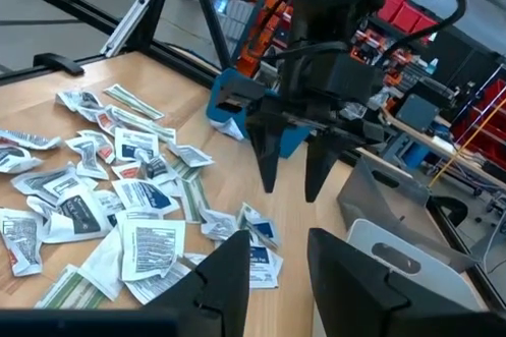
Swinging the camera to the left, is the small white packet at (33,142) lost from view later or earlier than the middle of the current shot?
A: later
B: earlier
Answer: A
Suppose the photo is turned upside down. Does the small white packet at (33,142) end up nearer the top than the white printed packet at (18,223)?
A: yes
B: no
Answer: B
